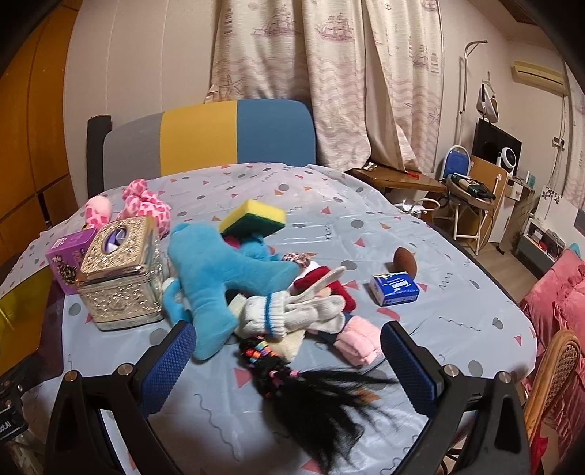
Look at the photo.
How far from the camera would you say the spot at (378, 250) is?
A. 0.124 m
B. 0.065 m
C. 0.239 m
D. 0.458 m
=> D
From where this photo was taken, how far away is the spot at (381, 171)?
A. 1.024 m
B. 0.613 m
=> A
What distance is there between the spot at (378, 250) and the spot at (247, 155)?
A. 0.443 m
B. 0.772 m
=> B
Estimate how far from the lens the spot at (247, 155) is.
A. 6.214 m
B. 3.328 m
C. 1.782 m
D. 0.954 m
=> D
